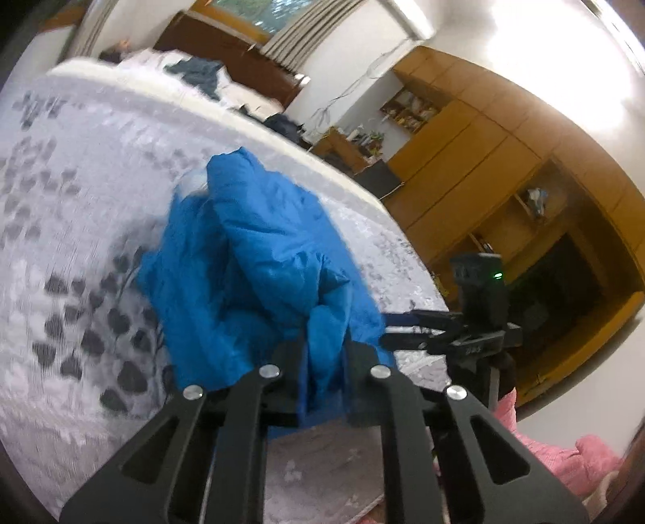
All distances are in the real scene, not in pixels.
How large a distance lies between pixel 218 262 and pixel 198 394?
109mm

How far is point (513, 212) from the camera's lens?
64.63 inches

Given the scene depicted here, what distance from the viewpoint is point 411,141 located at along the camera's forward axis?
2.173m

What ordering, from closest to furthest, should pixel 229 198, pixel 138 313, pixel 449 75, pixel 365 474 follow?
1. pixel 229 198
2. pixel 138 313
3. pixel 365 474
4. pixel 449 75

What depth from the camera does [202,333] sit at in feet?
0.456

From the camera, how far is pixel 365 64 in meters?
2.435

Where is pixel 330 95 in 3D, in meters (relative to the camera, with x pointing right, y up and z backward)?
(0.069, 2.226, -2.698)

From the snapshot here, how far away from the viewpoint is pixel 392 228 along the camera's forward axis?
1.070 metres

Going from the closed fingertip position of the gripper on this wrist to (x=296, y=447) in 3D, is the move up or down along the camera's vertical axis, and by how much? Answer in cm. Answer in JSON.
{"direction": "down", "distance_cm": 15.5}

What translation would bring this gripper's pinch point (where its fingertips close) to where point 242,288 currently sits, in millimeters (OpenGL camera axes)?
(-52, 20, -22)

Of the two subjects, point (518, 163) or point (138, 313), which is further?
point (518, 163)

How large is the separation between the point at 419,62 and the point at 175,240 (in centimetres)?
353.3

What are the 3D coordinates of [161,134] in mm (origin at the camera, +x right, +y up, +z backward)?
(-314, 254, -349)

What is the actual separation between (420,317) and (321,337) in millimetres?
225

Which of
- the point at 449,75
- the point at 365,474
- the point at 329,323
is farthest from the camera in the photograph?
the point at 449,75

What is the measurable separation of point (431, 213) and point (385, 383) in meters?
2.161

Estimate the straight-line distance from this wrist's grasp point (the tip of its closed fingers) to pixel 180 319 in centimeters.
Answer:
11.2

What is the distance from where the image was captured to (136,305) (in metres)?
0.184

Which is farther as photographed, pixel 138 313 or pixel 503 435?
pixel 138 313

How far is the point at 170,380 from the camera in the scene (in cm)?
17.0

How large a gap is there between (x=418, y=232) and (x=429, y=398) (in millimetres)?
2147

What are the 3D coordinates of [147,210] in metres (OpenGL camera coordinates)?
(-0.226, 0.071, -0.251)

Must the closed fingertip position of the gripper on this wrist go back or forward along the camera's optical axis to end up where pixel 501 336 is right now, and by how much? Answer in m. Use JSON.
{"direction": "forward", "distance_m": 0.041}

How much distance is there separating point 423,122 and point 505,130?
1319mm

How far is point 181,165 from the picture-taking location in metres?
0.347

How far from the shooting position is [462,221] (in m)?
1.781

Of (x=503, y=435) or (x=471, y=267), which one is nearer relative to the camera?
(x=503, y=435)
